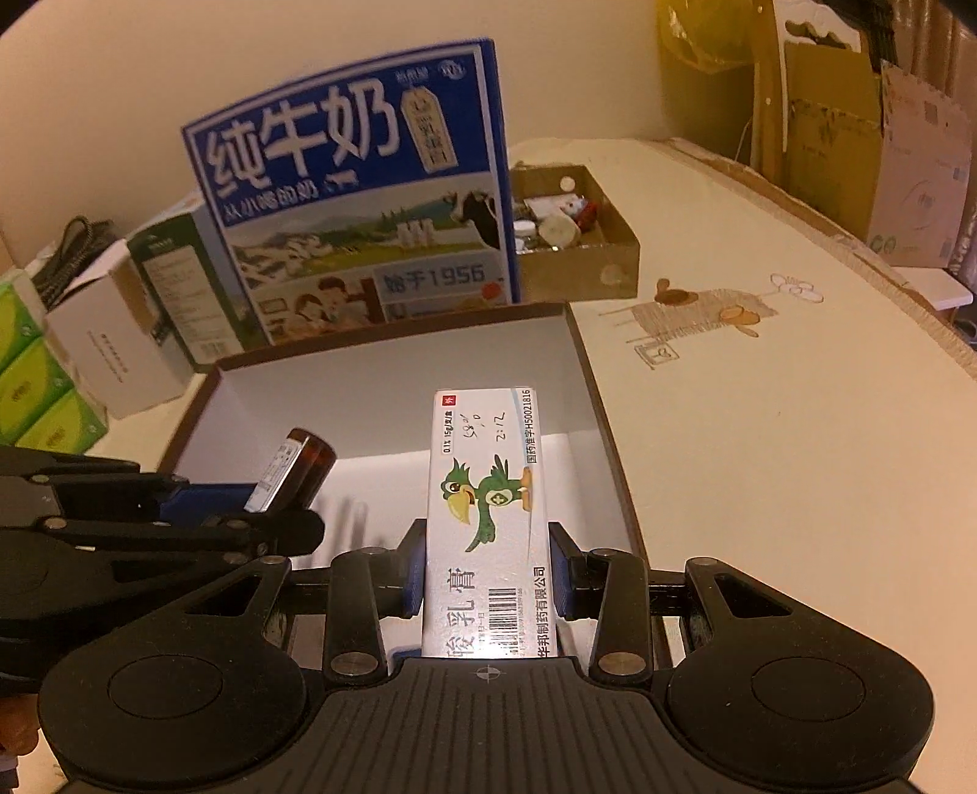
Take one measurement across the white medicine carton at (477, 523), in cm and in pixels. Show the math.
Physical size ≈ 3.4 cm
Edge pixels: (427, 525), (547, 521)
Size in the image = √((547 - 427)² + (525 - 521)²) = 120 px
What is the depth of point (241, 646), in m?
0.055
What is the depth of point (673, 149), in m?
0.894
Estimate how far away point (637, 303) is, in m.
0.463
